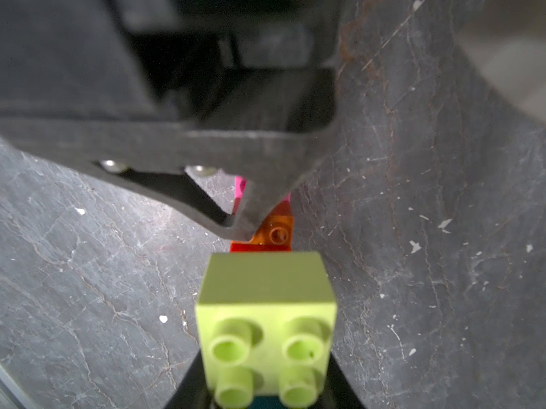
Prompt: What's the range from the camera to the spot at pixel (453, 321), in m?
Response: 0.204 metres

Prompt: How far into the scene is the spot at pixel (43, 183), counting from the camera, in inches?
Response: 5.5 inches

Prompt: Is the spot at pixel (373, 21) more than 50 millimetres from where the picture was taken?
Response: Yes

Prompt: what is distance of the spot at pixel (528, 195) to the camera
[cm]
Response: 16.0 centimetres

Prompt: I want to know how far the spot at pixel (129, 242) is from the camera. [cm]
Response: 15.8 centimetres

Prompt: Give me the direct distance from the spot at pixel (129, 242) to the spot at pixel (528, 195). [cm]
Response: 27.6 centimetres

